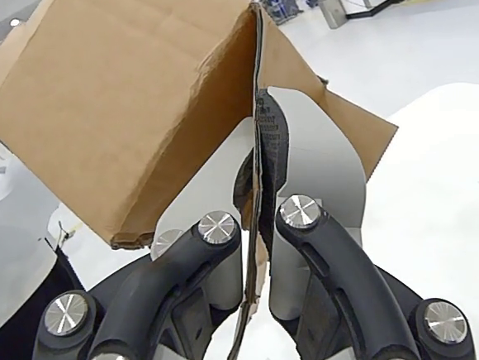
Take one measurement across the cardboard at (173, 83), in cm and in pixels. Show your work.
True span ≈ 8.1 cm
Opposite edges: (67, 205), (246, 1)
Span in pixels = √((246 − 67)² + (205 − 1)²) = 271 px
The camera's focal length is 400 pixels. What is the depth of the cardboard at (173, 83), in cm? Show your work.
Depth = focal length × true span ÷ span in pixels = 400 × 8.1 ÷ 271 = 12.0 cm
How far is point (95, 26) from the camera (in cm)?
13.5
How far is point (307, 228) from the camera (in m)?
0.081
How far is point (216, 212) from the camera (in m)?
0.088
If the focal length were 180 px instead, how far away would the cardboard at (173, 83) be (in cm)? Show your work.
Depth = focal length × true span ÷ span in pixels = 180 × 8.1 ÷ 271 = 5.4 cm
